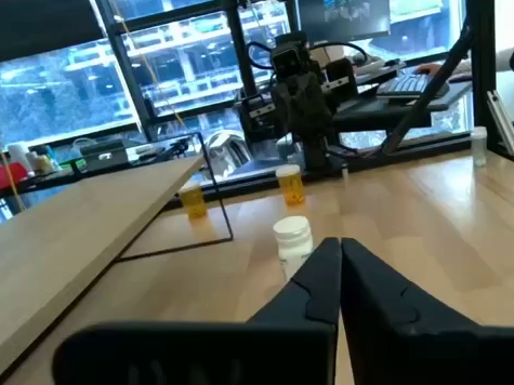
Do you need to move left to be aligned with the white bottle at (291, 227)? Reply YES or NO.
YES.
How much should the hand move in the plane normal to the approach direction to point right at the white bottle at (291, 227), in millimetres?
Left by 30 millimeters; down by 116 millimeters.
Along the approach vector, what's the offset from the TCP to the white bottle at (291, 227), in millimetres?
262 millimeters.
